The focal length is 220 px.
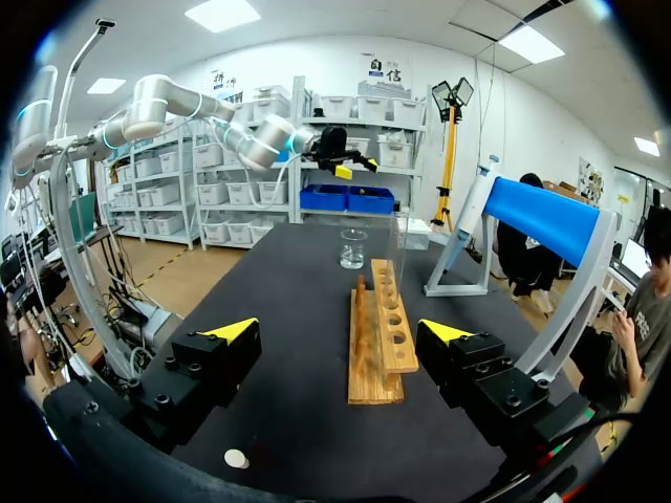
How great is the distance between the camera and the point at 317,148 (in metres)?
0.571

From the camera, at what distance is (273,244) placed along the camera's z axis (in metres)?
0.671

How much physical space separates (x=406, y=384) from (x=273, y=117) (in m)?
0.699

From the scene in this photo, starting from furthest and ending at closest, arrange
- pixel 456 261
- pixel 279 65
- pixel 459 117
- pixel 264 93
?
pixel 279 65
pixel 264 93
pixel 459 117
pixel 456 261

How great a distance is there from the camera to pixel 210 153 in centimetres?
178.5

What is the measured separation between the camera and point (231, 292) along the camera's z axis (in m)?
0.423

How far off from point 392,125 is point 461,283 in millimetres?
1650

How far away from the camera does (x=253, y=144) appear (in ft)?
1.835

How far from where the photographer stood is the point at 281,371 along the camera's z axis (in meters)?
0.262

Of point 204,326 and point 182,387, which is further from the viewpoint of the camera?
point 204,326

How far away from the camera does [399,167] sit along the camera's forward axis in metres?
1.820

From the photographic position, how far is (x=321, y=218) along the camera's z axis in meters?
2.315

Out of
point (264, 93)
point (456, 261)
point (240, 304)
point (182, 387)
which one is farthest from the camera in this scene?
point (264, 93)

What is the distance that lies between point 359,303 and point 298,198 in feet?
5.848

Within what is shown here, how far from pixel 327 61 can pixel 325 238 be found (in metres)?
2.349

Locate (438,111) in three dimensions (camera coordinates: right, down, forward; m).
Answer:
(1.099, -1.488, 1.952)

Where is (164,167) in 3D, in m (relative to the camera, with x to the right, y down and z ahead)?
(-2.120, -0.947, 1.919)

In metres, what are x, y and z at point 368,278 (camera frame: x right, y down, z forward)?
(0.067, 0.076, 0.509)

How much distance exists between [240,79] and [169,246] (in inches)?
92.89

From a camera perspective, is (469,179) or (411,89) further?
(469,179)

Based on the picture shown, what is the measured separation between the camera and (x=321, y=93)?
2.023 m

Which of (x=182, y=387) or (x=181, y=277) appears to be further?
(x=181, y=277)

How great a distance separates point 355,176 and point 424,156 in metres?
0.787
